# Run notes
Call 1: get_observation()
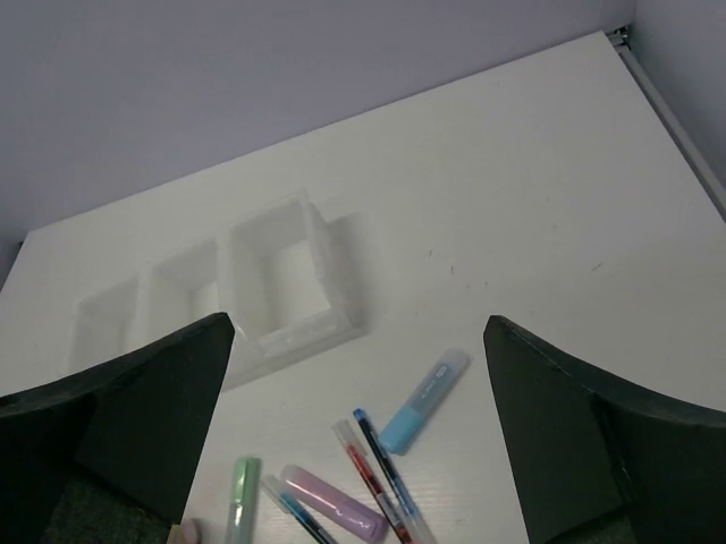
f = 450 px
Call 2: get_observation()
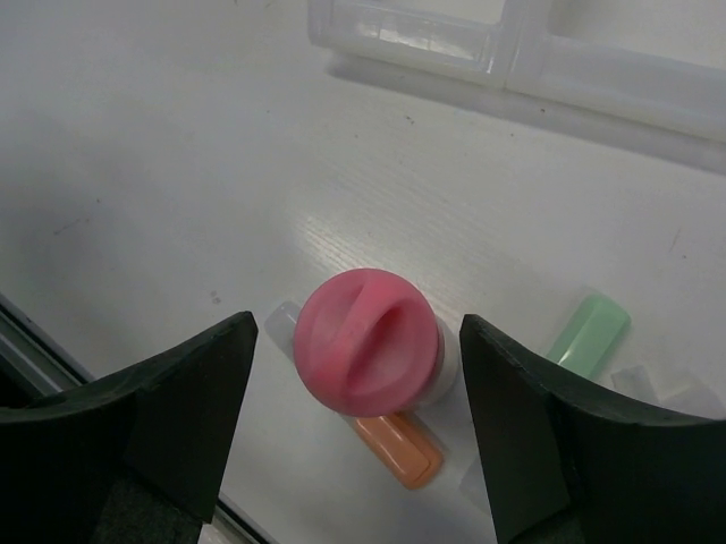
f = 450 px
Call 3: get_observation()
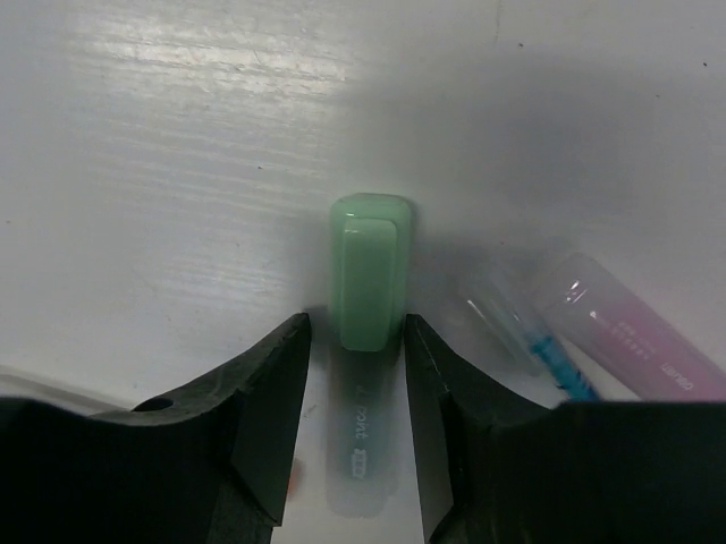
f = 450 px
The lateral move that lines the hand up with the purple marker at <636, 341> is nine centimetres to the right.
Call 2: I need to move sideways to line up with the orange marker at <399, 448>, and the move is two centimetres to the right.
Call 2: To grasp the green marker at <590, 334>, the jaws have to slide right.
